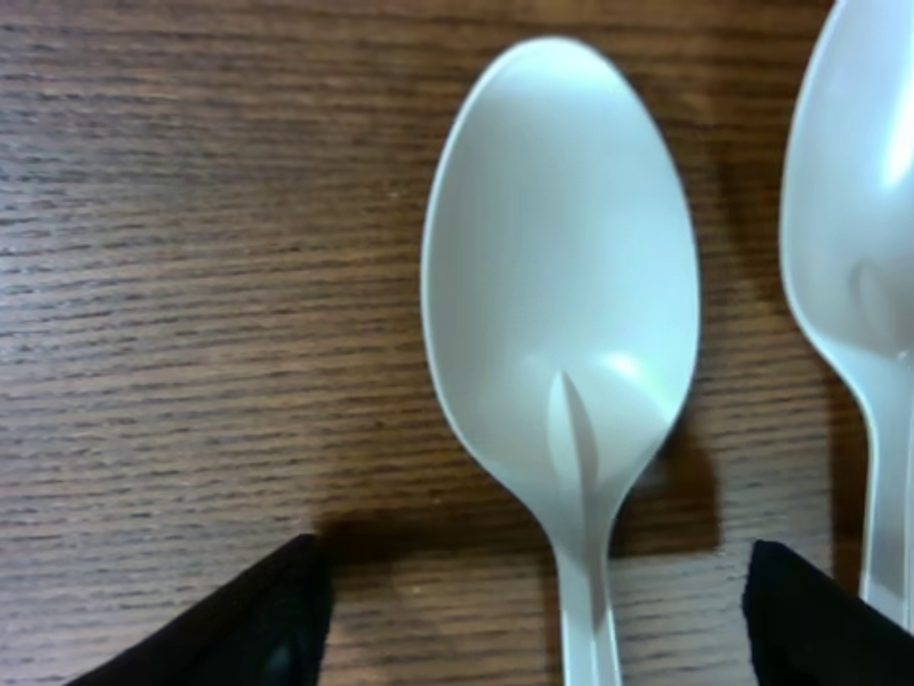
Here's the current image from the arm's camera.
[request] What movement along the gripper's own three axes takes its tips to the white spoon @ (913, 140)?
A: 5.4 cm to the right, 6.1 cm up and 2.1 cm forward
B: 5.4 cm to the left, 6.1 cm down and 2.1 cm forward
C: 5.4 cm to the left, 6.1 cm up and 2.1 cm forward
D: 5.4 cm to the right, 6.1 cm down and 2.1 cm forward
[reply] A
